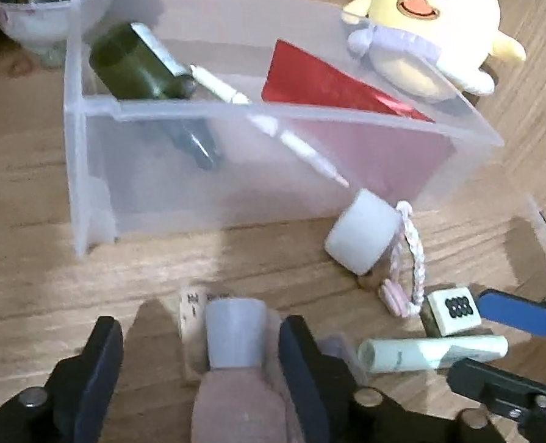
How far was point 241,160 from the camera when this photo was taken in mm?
144

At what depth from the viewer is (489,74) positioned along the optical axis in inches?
14.66

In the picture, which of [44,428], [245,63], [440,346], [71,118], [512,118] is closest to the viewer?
[44,428]

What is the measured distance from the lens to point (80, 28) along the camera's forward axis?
122mm

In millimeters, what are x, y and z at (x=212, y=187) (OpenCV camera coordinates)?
(-25, -14, 153)

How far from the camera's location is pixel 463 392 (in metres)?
0.145

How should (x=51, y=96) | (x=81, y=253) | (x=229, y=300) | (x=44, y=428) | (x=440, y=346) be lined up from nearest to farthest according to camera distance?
(x=44, y=428) < (x=229, y=300) < (x=81, y=253) < (x=440, y=346) < (x=51, y=96)

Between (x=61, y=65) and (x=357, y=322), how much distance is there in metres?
0.259

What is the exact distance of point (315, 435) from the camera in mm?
75

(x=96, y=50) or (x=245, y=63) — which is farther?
(x=245, y=63)

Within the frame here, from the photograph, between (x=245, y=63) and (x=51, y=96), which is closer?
(x=51, y=96)

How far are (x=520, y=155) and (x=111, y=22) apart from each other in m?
0.447

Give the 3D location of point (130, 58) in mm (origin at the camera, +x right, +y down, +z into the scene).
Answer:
(-71, -86, 173)

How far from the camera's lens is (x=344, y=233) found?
177 mm

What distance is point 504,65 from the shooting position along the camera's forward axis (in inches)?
14.66

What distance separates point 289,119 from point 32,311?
125 mm

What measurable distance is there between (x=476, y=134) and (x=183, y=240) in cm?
18.1

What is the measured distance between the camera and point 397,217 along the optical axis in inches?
7.03

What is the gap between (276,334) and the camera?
0.436 ft

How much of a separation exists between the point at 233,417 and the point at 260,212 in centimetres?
10.3

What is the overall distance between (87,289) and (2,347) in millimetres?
44

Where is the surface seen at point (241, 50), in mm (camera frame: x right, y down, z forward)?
(-20, -135, 274)

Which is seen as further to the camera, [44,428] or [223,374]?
[223,374]
